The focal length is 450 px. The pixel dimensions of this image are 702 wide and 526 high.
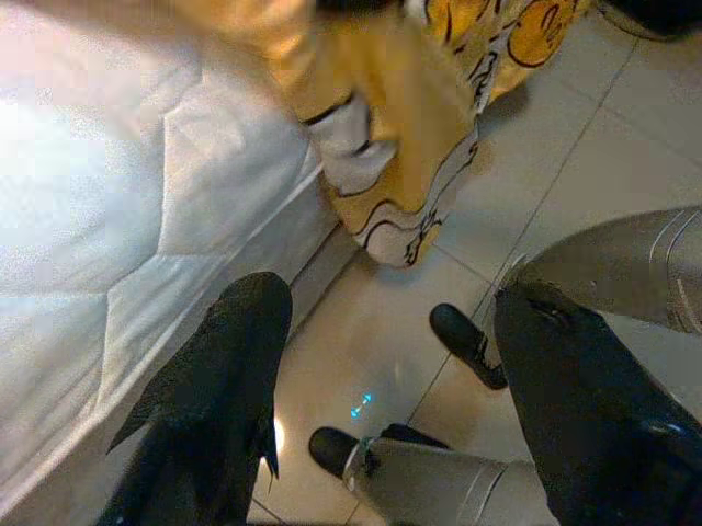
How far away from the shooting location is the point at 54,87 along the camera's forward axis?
23.4 centimetres

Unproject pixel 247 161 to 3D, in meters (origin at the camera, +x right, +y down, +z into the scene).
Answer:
(-0.070, -0.067, 0.291)

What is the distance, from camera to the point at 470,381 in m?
0.795

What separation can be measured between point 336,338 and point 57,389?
561 millimetres

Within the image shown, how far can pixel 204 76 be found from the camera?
267 millimetres

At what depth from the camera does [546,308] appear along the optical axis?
0.083 metres

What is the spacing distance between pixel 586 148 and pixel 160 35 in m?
0.965

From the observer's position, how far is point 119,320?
0.258 meters

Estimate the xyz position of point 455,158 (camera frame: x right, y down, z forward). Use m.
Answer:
(0.104, -0.108, 0.457)

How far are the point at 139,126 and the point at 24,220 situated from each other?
3.00 inches

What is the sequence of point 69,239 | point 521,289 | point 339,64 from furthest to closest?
point 339,64 → point 69,239 → point 521,289

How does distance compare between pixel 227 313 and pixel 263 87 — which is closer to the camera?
pixel 227 313

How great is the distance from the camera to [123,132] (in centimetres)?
24.5

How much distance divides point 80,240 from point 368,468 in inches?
13.55

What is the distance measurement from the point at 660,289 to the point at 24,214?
418mm

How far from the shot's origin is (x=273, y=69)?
282mm

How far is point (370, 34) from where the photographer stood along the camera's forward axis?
0.901 feet

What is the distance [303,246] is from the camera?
45.2 centimetres

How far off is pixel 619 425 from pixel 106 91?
0.276m

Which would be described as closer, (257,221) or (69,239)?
(69,239)

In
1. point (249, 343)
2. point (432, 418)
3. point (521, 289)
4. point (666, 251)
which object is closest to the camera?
point (249, 343)

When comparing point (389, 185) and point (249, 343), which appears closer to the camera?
point (249, 343)

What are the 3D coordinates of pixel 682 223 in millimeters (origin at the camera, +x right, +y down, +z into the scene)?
(246, -31, 331)
